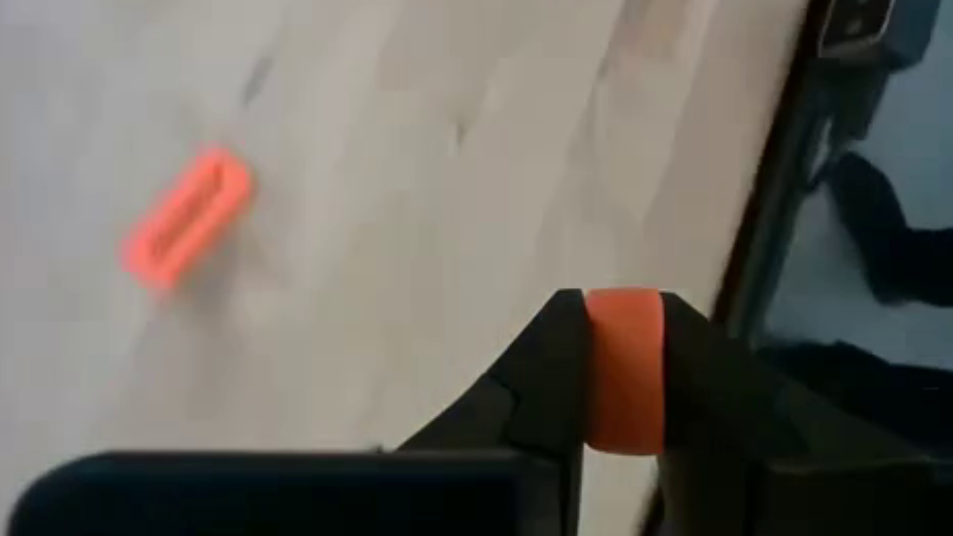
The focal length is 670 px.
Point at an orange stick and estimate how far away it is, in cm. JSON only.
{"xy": [623, 367], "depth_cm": 8.7}
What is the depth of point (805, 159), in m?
0.345
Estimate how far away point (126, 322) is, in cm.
26.4
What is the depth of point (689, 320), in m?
0.093
